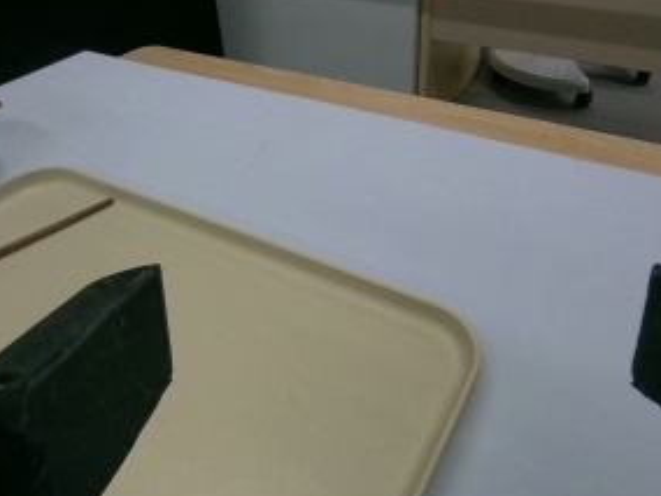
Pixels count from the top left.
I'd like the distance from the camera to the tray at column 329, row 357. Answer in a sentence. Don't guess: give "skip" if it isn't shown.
The distance between the camera and the tray at column 329, row 357 comes out to 26.5 cm.
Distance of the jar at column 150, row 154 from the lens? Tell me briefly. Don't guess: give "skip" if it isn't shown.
skip
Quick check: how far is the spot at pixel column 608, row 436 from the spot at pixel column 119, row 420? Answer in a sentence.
The spot at pixel column 119, row 420 lies at a distance from the spot at pixel column 608, row 436 of about 22.4 cm.
